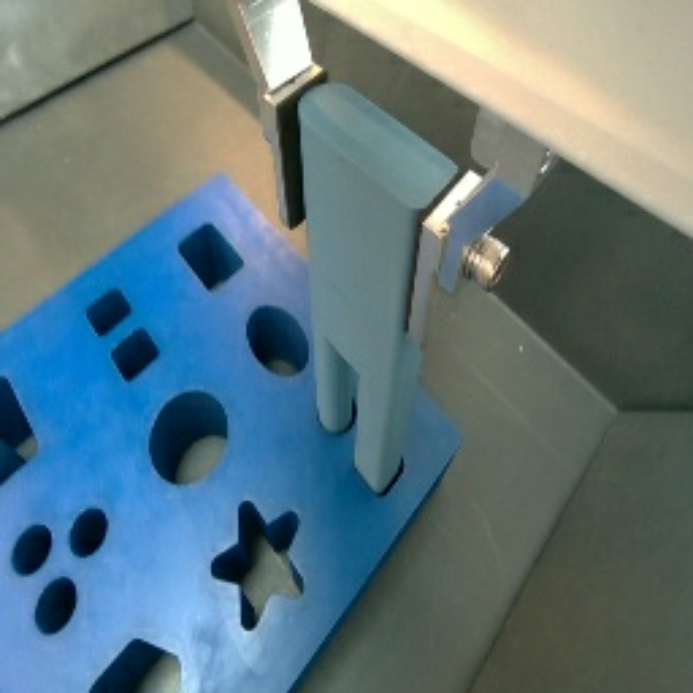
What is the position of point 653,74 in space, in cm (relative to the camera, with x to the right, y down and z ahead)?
(4.6, -3.0, 6.2)

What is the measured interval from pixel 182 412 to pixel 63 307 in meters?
0.096

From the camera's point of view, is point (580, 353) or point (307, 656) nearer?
point (307, 656)

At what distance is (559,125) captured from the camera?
0.073m

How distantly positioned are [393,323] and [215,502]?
0.450 ft

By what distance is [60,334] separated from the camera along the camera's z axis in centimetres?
26.1

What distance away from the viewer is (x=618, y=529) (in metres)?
0.238

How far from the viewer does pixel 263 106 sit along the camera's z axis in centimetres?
12.9

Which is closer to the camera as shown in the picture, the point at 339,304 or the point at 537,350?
the point at 339,304

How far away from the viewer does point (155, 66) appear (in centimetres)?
47.0

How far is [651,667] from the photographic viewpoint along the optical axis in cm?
18.4

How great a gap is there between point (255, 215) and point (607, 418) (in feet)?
0.926

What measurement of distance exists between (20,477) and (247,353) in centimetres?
13.0

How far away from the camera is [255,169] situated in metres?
0.406

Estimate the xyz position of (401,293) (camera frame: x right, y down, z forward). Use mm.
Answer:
(19, -12, 127)

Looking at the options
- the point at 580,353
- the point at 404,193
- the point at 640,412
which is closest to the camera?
the point at 404,193

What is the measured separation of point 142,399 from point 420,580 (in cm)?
18.6

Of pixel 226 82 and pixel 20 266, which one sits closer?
pixel 20 266

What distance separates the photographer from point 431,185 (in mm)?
110

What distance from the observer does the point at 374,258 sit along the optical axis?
128 mm

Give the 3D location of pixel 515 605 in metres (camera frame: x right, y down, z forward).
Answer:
(0.107, 0.118, 0.254)

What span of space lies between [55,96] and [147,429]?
0.367m

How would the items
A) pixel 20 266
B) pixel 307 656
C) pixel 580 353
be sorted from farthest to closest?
pixel 20 266, pixel 580 353, pixel 307 656
